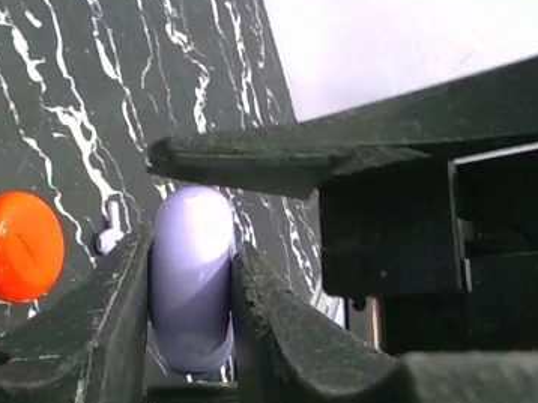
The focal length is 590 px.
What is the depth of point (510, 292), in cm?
16.2
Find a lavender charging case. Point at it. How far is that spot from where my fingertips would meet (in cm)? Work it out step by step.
Where the fingertips would meet: pixel (189, 252), depth: about 14.9 cm
Lavender charging case: pixel (196, 281), depth: about 13.5 cm
Forward = object depth - fingertip depth = 13.5 - 14.9 = -1.4 cm
Right of the fingertips: about 0.2 cm
Down from the fingertips: about 0.5 cm
Straight-line distance = sqrt(forward^2 + right^2 + down^2) = sqrt((-1.4)^2 + 0.2^2 + 0.5^2) = 1.5 cm
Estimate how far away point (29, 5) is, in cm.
31.4
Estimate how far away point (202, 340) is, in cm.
13.8
